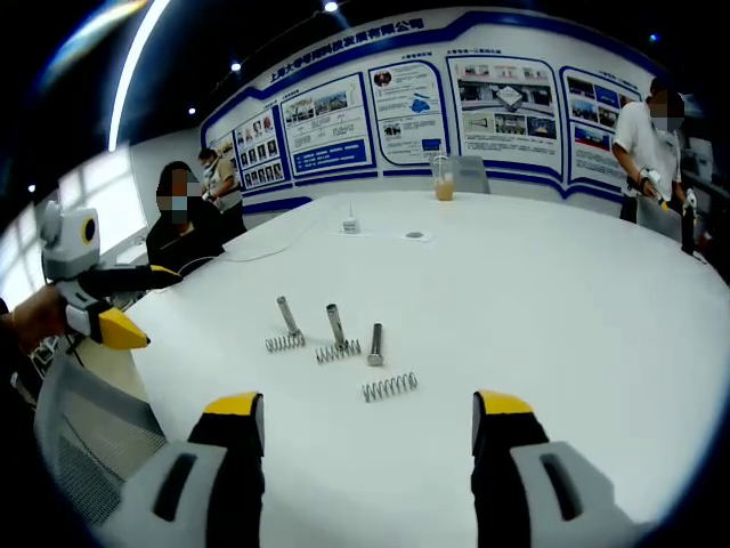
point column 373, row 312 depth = 13.0 inches
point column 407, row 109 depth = 69.2 inches
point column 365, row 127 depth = 80.2 inches
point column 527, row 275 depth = 13.7 inches
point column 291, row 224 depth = 32.9 inches
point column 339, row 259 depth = 19.6 inches
